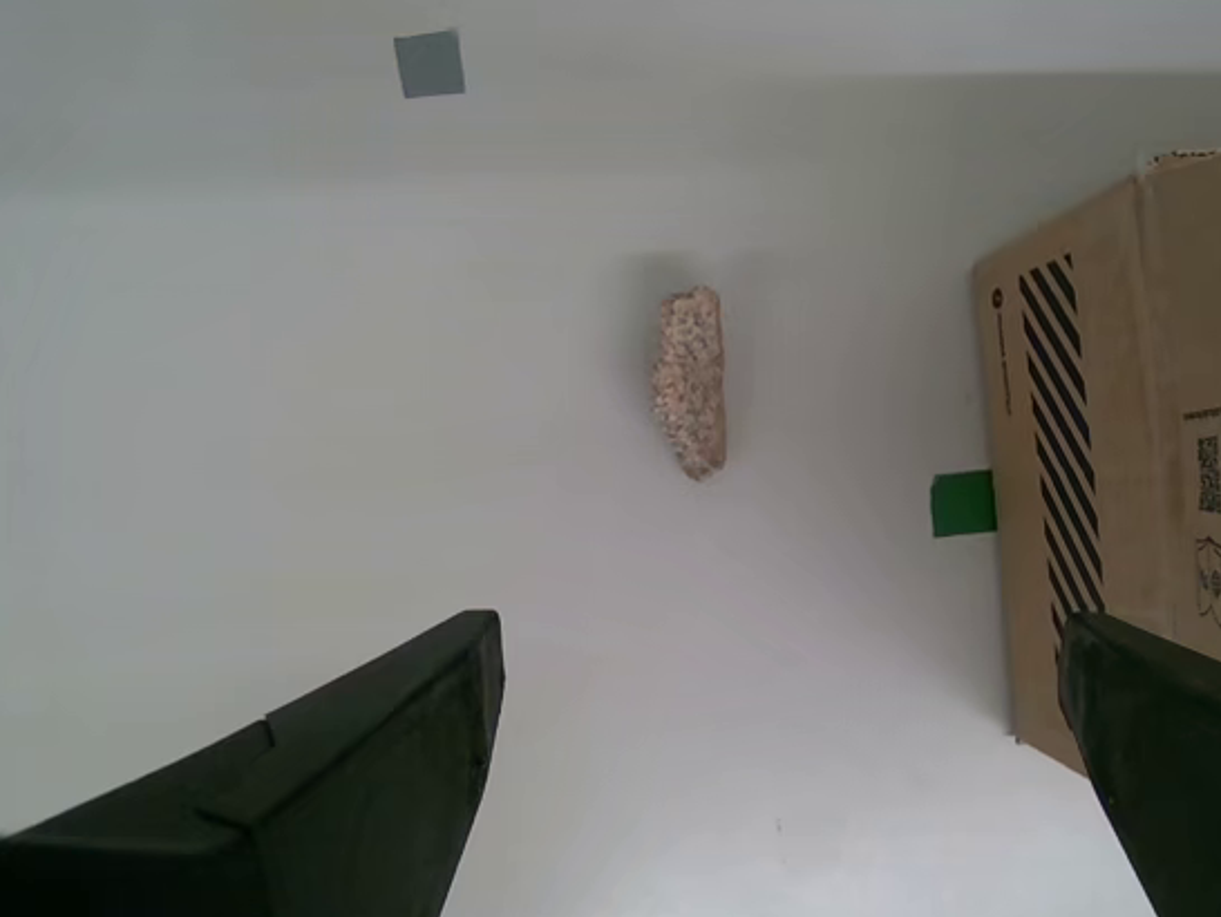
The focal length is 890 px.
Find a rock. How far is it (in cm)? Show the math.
Position in the image: (687, 379)
Opposite edges: (686, 294), (692, 477)
Size in the image = √((692 - 686)² + (477 - 294)²) = 183 px
Real size ≈ 6.7 cm
Depth = focal length × real size / size in the image = 890 × 6.7 / 183 = 32.6 cm
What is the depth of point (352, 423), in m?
0.331
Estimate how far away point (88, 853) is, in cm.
4.6
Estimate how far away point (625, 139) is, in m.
0.344
